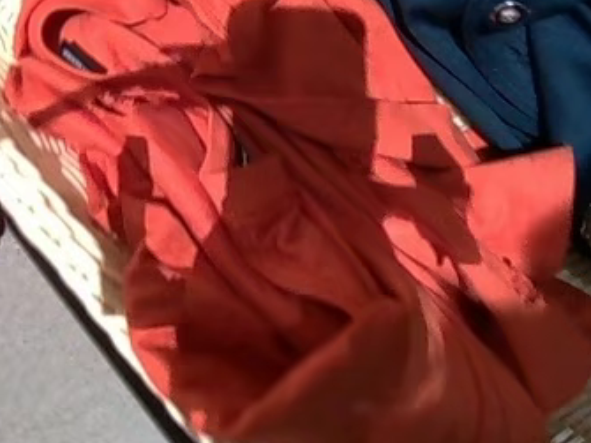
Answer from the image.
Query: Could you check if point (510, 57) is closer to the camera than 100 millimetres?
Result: Nope
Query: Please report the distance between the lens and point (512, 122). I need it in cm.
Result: Approximately 24.6 centimetres
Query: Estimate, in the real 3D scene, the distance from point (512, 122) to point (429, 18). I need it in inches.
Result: Approximately 1.8 inches
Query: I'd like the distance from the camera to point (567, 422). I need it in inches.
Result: Approximately 10.3 inches
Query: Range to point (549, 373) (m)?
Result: Approximately 0.241 metres
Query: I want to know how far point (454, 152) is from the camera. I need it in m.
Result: Approximately 0.247 metres
